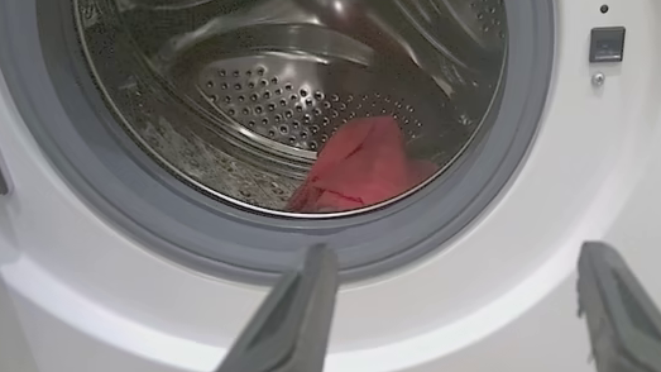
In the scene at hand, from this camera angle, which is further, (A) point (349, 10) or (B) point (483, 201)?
(A) point (349, 10)

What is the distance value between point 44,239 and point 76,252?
0.022m

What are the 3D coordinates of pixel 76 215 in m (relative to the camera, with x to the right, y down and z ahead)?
(-0.171, 0.020, 0.476)

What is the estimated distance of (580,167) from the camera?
417 millimetres

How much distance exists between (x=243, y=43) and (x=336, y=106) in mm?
132

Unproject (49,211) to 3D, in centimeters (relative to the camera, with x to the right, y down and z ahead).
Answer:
(-18.8, 1.8, 47.6)

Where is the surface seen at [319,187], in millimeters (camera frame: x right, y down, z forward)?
(-10, 1, 641)

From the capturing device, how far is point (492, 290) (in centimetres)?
47.9

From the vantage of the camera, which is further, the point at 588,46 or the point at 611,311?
the point at 588,46

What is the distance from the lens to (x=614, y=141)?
0.401 metres

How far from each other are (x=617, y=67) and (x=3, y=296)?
456mm

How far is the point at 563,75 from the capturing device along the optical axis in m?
0.387

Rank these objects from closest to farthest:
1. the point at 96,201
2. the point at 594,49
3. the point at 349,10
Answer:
the point at 594,49 → the point at 96,201 → the point at 349,10

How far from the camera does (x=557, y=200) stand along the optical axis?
433mm

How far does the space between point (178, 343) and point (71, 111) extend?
0.197 metres

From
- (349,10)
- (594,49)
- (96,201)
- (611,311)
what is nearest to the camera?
(611,311)

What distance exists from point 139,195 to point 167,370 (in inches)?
5.74

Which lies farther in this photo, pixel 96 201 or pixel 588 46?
pixel 96 201

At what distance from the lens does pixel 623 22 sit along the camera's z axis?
0.363 m

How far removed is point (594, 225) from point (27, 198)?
15.50 inches

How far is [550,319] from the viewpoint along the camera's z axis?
46.7cm

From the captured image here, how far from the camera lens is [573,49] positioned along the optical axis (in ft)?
1.238

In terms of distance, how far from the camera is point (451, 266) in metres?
0.475
